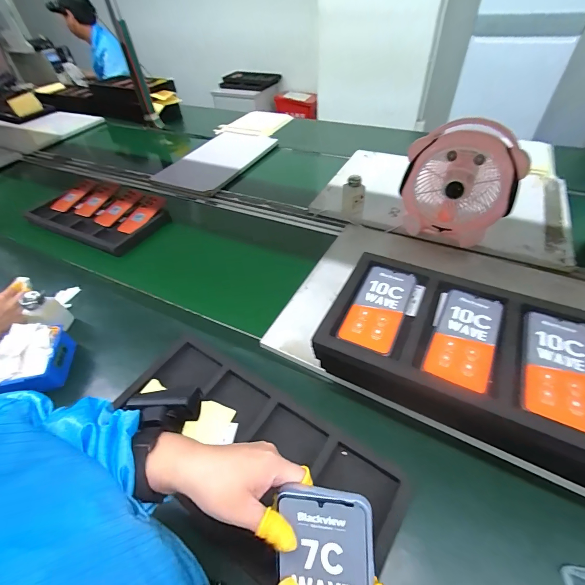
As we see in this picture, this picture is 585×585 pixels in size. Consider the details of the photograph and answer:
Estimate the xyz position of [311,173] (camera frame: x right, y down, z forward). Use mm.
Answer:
(77, -489, 1290)

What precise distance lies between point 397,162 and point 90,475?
1267mm

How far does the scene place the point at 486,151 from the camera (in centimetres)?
67.2

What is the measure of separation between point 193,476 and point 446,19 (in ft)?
8.379

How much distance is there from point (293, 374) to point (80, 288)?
0.611 meters

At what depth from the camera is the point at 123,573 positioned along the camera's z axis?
192 mm

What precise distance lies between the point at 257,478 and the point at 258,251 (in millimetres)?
738

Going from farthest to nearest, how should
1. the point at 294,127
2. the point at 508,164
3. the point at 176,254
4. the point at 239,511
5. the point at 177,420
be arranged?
the point at 294,127
the point at 176,254
the point at 508,164
the point at 177,420
the point at 239,511

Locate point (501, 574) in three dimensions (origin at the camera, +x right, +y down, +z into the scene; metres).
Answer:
(0.271, 0.365, 0.405)

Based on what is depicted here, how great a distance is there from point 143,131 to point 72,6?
34.88 inches

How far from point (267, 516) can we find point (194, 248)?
845mm

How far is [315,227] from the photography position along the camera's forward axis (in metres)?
0.944

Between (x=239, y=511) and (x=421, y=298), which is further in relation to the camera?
(x=421, y=298)

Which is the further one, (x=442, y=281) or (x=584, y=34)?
(x=584, y=34)

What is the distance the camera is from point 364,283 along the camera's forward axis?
1.720 ft

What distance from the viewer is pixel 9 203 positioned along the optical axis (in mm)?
1333

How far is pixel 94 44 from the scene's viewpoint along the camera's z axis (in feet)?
6.098

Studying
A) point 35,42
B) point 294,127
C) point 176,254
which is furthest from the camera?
point 35,42

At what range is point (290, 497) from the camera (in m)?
0.260

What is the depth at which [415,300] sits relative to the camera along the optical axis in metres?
0.508

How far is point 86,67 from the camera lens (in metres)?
2.064

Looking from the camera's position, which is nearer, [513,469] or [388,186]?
[513,469]

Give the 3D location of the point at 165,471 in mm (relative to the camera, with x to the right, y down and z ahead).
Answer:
(-109, 154, 268)
